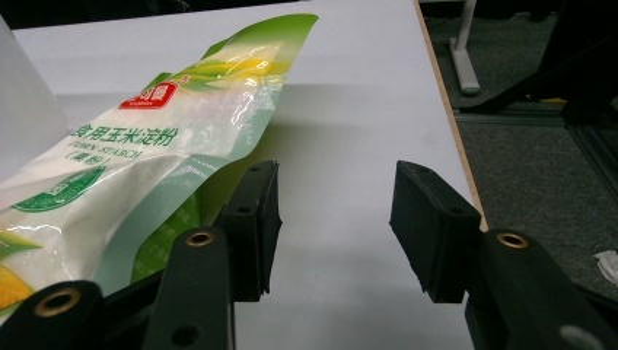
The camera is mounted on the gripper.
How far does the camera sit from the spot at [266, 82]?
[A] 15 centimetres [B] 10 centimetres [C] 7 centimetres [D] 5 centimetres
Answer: A
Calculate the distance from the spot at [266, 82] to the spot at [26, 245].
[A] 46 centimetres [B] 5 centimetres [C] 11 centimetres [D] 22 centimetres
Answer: C
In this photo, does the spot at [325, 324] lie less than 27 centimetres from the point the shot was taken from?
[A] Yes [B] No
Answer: A
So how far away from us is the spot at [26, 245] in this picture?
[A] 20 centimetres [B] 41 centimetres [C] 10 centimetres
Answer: C
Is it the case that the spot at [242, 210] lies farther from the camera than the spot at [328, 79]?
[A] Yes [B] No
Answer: B
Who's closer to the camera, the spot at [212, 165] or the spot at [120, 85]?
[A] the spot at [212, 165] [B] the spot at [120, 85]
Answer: A
